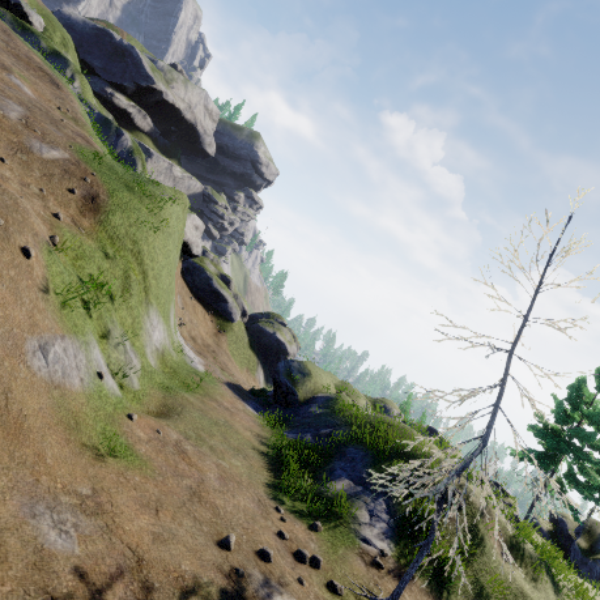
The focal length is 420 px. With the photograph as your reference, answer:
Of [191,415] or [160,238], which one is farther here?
[160,238]

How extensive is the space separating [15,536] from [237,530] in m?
4.22

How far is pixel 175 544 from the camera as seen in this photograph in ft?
23.3

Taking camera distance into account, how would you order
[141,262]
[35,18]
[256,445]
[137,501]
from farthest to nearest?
[35,18], [141,262], [256,445], [137,501]

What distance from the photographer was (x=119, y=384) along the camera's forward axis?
12254 mm

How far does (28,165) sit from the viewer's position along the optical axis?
13958 millimetres

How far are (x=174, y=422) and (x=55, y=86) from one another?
76.5 feet

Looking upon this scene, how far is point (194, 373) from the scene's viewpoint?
19700 millimetres

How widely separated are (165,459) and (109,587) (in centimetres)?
423

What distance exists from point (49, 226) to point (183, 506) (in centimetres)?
868

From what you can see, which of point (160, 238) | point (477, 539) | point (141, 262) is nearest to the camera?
point (477, 539)

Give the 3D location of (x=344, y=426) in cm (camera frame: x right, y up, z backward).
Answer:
(189, -516, -1762)

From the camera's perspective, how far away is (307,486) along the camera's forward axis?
42.6ft

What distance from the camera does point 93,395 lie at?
377 inches

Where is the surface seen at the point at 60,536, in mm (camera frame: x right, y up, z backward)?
(-3054, -3015, -5870)

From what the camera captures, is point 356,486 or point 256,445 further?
point 256,445

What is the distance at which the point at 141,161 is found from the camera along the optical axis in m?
38.3

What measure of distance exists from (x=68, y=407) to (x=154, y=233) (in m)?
10.7

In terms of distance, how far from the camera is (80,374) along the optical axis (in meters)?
9.47

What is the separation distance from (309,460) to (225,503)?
18.5ft

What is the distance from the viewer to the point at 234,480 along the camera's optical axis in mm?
10849

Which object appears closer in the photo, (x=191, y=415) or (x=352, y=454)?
(x=191, y=415)

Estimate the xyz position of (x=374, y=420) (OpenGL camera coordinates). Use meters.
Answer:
(3.24, -5.06, -18.10)
